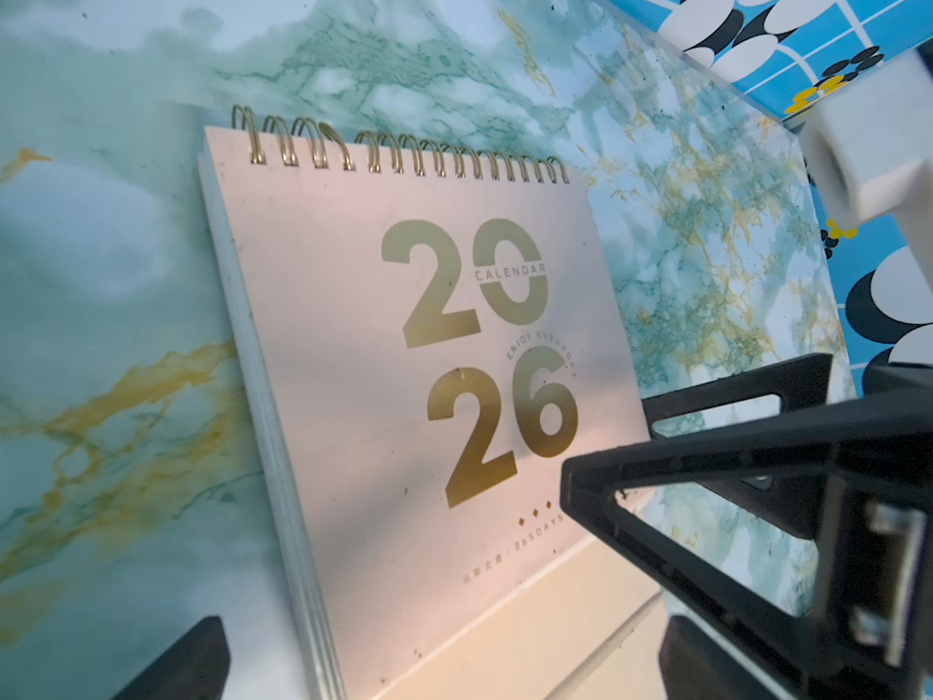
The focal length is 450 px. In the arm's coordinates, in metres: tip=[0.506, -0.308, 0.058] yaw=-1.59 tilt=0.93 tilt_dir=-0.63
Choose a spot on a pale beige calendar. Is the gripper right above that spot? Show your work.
Pale beige calendar: pixel (434, 352)
Going straight down, the gripper lands at: (366, 613)
Error right in the image ≈ 0.019 m
Error up in the image ≈ 0.069 m
Image right, in the arm's axes = (cos(yaw), sin(yaw)) = (cos(-1.59), sin(-1.59)) = (-0.019, -1.000)
Image up, in the arm's axes = (-sin(yaw), cos(yaw)) = (1.000, -0.019)
Move = error right × image right + error up × image up = 0.019 × (-0.019, -1.000) + 0.069 × (1.000, -0.019) = (0.069, -0.020) m
Target = tip + move = (0.506, -0.308) + (0.069, -0.020) = (0.575, -0.328) m
Distance to move = √(0.069² + (-0.020)²) = 0.072 m
Lined up (within 0.02 m)? 0.072 ≥ 0.02, so no
